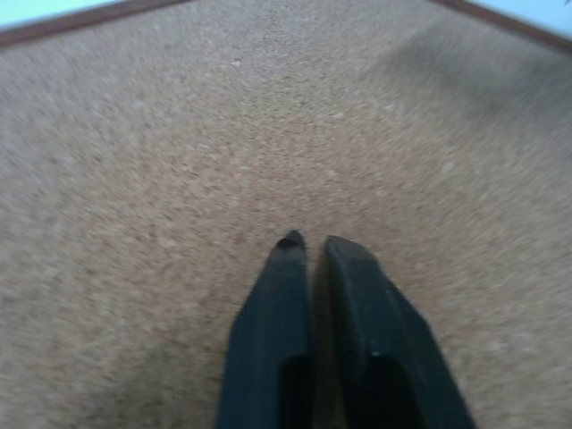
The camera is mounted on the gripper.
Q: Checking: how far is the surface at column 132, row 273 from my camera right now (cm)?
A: approximately 10.0 cm
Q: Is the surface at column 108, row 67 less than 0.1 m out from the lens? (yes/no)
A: no
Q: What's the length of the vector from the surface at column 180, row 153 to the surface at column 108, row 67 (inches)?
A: approximately 2.9 in
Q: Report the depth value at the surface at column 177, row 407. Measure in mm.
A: approximately 80 mm
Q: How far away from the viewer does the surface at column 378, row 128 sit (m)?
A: approximately 0.148 m
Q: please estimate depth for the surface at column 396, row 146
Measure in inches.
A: approximately 5.6 in
